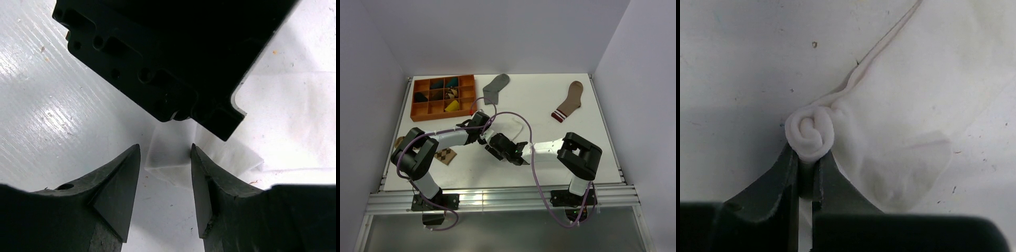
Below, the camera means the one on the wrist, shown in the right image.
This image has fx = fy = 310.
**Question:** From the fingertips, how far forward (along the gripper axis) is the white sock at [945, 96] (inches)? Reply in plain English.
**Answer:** Depth-wise, along the approach, the white sock at [945, 96] lies in front of the fingers by 2 inches.

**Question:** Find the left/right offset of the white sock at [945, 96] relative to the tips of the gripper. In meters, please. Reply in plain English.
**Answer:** The side offset from the fingertips to the white sock at [945, 96] works out to 0.08 meters to the right.

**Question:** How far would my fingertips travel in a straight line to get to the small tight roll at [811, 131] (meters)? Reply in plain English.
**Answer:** The distance separating the small tight roll at [811, 131] from the fingertips is 0.01 meters.

